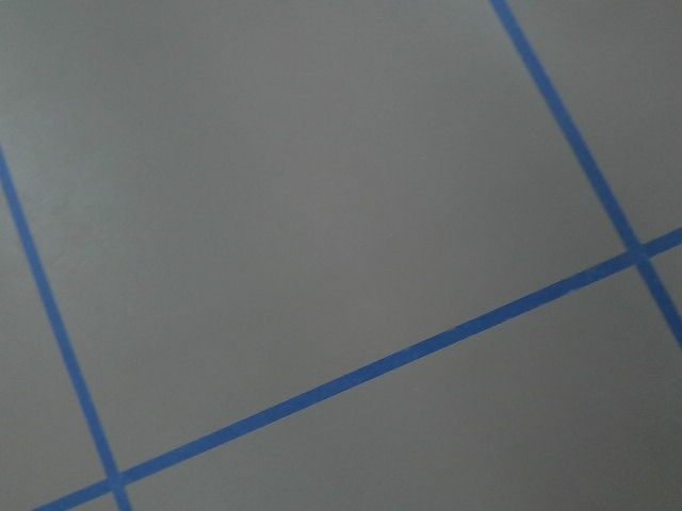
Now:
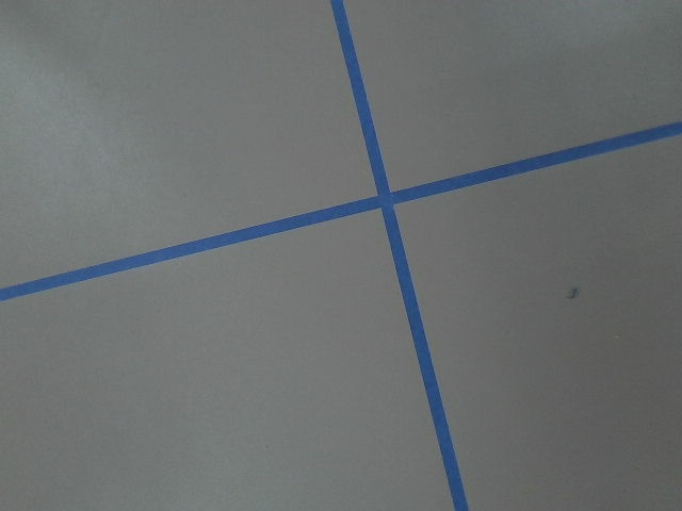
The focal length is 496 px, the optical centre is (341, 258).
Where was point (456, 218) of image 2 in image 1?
[189, 493]
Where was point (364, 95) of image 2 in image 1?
[80, 368]
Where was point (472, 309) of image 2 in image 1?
out of view
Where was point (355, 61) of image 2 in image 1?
[65, 332]
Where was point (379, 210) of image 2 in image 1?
[111, 494]
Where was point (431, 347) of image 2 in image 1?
out of view
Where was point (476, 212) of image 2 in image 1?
[209, 483]
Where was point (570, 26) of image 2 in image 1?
[276, 258]
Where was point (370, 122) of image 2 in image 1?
[89, 398]
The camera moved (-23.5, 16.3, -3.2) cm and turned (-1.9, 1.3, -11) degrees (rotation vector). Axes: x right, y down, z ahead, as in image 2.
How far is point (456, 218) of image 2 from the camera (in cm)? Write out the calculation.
In image 1: (189, 493)
Lens distortion: small
With the camera's turn undone = (189, 493) rotated by (1.9, -1.3, 11) degrees = (139, 441)
Disparity in x = 139 − 456 = -317 px
Pixels from centre = 139 − 341 = -202 px
Depth = (focal length × move right − pixels from centre × move ahead) ÷ disparity = (496 × (-23.5) − (-202) × (-3.2)) ÷ (-317) = (-11656 − 646.4) ÷ (-317) = -12302.4 ÷ (-317) = 38.8 cm
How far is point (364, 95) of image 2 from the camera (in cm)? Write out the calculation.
In image 1: (80, 368)
Lens distortion: small
With the camera's turn undone = (80, 368) rotated by (1.9, -1.3, 11) degrees = (52, 299)
Disparity in x = 52 − 364 = -312 px
Pixels from centre = 52 − 341 = -289 px
Depth = (focal length × move right − pixels from centre × move ahead) ÷ disparity = (496 × (-23.5) − (-289) × (-3.2)) ÷ (-312) = (-11656 − 924.8) ÷ (-312) = -12580.8 ÷ (-312) = 40.3 cm
